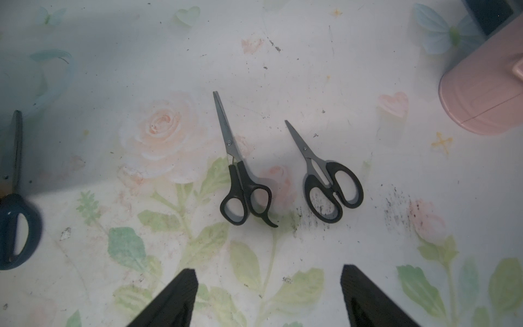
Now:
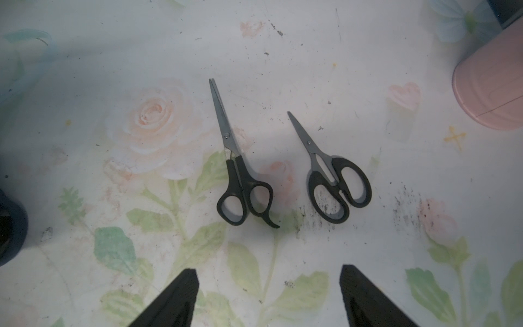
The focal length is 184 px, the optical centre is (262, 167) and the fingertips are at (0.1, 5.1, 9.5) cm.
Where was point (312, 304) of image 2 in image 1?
[308, 299]
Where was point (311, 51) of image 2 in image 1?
[306, 64]
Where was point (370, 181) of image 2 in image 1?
[362, 184]
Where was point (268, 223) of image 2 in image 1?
[267, 223]
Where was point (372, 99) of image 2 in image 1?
[364, 107]
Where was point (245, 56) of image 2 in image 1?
[246, 70]
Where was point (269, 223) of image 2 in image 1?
[268, 223]
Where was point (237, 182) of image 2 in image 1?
[239, 185]
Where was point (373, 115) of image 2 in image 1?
[364, 123]
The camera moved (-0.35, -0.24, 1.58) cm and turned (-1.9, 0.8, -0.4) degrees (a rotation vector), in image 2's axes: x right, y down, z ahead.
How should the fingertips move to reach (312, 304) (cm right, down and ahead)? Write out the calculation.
Match in image 1: (308, 299)
Lens distortion: small
Without the rotation = (308, 299) rotated by (1.9, -0.8, 0.4) degrees = (303, 290)
Disparity in y = 290 - 304 = -14 px
Pixels from centre = 290 - 167 = 123 px
Depth = (focal length * move down - pixels from centre * move ahead) / disparity = (184 * (-0.24) - 123 * 1.58) / (-14) = (-44.16 - 194.34) / (-14) = -238.5 / (-14) = 17.0 cm
Right of the camera ≈ 4.6 cm
Down from the camera ≈ 11.8 cm
From the fingertips = (right, down, depth) - fingertips = (4.6, 11.8, 17.0) - (0.1, 5.1, 9.5) = (4.5, 6.7, 7.5) cm
If I closed now, would that point be between the fingertips? no
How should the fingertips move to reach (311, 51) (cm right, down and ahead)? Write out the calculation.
Match in image 1: (306, 64)
Lens distortion: small
Without the rotation = (306, 64) rotated by (1.9, -0.8, 0.4) degrees = (305, 56)
Disparity in x = 305 - 311 = -6 px, too small to triangulate
Depth by eye ≈ 22.0 cm
Right of the camera ≈ 5.8 cm
Down from the camera ≈ -13.1 cm
From the fingertips = (right, down, depth) - fingertips = (5.8, -13.1, 22.0) - (0.1, 5.1, 9.5) = (5.7, -18.2, 12.5) cm
If I closed now, would that point be between the fingertips? no
